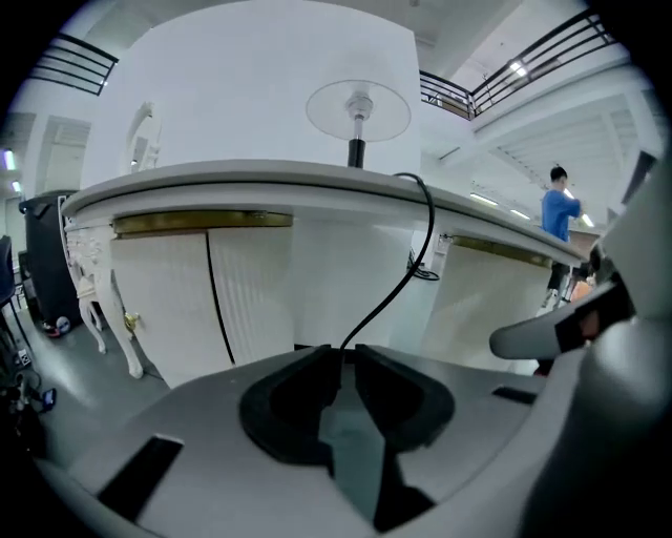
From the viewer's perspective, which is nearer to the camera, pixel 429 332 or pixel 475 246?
pixel 475 246

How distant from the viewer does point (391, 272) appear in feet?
2.286

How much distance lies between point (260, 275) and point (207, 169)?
0.632 ft

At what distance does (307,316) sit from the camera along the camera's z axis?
0.760 metres

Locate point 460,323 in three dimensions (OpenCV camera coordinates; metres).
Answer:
(0.285, 0.128, 0.307)

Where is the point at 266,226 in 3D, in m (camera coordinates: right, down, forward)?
(-0.119, -0.070, 0.245)

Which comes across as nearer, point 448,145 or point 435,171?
point 448,145

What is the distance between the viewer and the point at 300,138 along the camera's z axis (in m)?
0.533

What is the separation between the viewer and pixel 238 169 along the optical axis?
0.085m

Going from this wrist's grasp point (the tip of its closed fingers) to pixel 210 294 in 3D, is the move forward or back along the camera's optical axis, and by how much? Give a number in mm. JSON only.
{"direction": "forward", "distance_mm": 74}

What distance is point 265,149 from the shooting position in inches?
21.28

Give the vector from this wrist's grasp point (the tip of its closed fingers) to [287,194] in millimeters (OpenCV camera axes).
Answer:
(-47, -110, 3)

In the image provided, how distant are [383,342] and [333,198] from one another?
87.3 cm

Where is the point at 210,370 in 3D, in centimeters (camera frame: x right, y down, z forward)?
(-22.2, 17.7, 20.3)

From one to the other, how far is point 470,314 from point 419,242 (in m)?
3.503

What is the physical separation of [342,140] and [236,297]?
67.1 centimetres

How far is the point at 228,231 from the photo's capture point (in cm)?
18.7

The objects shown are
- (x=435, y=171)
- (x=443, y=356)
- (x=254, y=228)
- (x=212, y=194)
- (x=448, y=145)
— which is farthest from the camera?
(x=435, y=171)

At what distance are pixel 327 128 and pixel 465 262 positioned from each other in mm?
459

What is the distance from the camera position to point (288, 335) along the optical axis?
37.1 cm

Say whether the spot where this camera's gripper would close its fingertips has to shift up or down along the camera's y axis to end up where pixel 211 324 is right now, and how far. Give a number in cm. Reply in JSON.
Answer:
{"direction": "down", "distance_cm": 2.9}

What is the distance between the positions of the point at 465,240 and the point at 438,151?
12.029 ft

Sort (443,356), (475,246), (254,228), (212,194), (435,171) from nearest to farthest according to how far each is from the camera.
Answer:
(212,194) < (254,228) < (475,246) < (443,356) < (435,171)

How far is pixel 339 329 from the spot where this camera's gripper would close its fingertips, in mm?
719

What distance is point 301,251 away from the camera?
0.670 meters

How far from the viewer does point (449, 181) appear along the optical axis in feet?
9.734

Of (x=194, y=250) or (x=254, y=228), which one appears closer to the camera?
(x=194, y=250)
